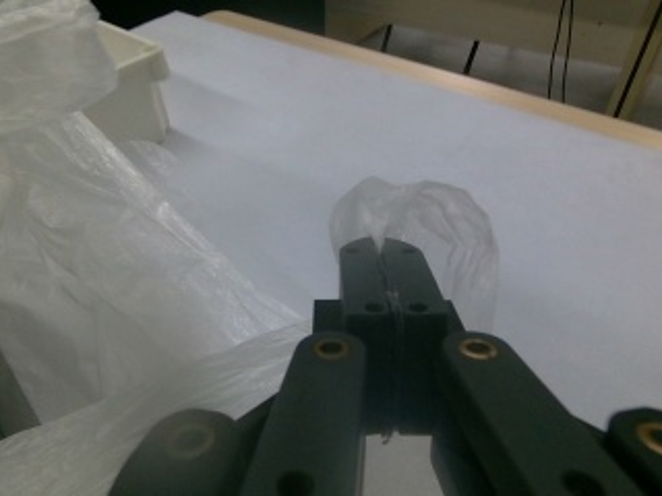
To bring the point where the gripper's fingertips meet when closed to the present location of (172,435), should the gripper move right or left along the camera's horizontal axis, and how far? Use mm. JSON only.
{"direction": "left", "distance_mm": 30}

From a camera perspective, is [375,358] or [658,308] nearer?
[375,358]

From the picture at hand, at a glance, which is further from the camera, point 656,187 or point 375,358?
point 656,187

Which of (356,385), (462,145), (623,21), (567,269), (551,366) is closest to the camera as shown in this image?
(356,385)

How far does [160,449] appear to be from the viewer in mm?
53

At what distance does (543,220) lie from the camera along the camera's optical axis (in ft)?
0.981

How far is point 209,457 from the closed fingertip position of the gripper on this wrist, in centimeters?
6.8

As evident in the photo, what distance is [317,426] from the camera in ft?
0.181

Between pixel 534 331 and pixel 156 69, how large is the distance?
342 mm

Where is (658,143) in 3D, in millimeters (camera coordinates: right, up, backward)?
(272, 87, -367)

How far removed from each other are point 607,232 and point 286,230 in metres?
0.211

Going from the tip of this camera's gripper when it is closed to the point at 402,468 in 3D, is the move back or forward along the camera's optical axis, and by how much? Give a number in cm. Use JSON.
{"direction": "forward", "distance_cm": 9.3}

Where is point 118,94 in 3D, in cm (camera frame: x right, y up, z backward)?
(-16.7, 12.2, -35.5)

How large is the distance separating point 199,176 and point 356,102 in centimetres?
16.3

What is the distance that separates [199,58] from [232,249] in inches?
12.70

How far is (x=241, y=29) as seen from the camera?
1.874 ft

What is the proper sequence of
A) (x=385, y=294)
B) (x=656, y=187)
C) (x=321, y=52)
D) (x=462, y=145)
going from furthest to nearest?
(x=321, y=52), (x=462, y=145), (x=656, y=187), (x=385, y=294)

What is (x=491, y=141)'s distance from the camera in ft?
1.190

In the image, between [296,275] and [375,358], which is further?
[296,275]

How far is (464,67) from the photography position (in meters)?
1.639

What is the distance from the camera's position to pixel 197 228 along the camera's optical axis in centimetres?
32.8

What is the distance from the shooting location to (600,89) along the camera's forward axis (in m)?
1.382

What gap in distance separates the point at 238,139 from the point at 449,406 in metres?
0.369

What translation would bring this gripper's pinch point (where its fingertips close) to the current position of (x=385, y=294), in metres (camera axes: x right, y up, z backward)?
(0.001, -0.003, 0.023)

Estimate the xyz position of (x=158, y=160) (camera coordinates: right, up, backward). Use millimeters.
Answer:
(-150, 76, -391)

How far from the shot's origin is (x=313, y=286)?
281 mm

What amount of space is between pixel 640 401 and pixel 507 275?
91mm
